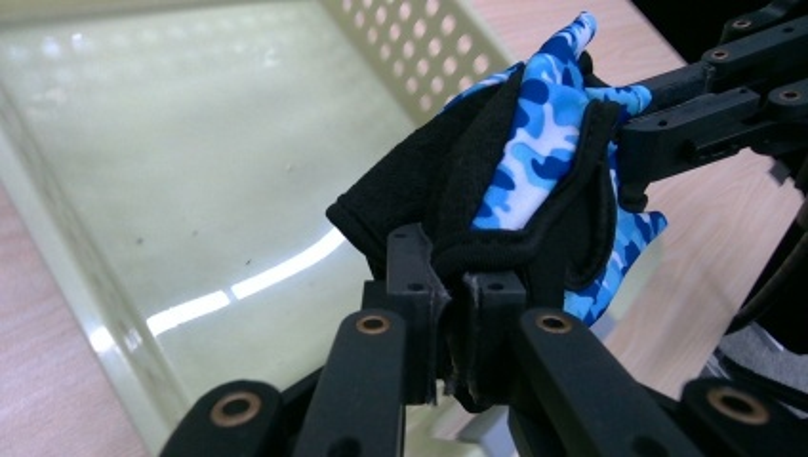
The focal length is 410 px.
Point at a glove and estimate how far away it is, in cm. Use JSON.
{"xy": [500, 176], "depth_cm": 9.3}
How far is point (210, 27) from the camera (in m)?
0.249
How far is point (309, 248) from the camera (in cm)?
21.0
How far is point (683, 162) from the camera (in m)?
0.136
